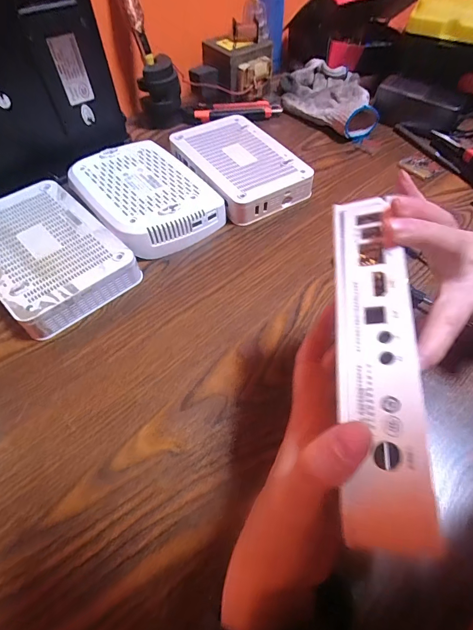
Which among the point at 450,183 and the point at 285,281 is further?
the point at 450,183

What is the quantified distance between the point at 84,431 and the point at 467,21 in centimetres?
69.8

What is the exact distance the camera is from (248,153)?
18.20 inches

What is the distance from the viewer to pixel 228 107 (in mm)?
554

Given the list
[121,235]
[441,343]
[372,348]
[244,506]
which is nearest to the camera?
[372,348]

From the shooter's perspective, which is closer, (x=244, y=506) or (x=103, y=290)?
(x=244, y=506)

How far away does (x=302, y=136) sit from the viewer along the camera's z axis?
541 millimetres

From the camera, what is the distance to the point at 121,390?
0.993 feet

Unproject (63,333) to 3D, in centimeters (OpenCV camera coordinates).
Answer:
(-16.2, 1.9, 34.1)

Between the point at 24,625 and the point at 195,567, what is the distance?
0.105 meters

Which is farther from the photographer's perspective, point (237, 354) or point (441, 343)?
point (237, 354)

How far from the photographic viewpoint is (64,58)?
1.289 ft

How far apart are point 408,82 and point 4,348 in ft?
2.052

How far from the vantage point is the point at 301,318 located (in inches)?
13.48

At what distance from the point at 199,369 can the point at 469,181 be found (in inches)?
17.59

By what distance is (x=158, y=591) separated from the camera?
21.6 centimetres

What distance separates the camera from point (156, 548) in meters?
0.231

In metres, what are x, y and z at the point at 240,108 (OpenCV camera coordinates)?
(0.009, -0.314, 0.552)

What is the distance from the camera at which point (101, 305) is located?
356mm

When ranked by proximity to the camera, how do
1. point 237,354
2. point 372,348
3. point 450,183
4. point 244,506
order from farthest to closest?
point 450,183 → point 237,354 → point 244,506 → point 372,348

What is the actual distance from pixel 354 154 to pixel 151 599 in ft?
1.830

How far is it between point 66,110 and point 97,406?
34.6 cm

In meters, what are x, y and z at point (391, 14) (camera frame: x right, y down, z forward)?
(0.270, -0.518, 0.612)
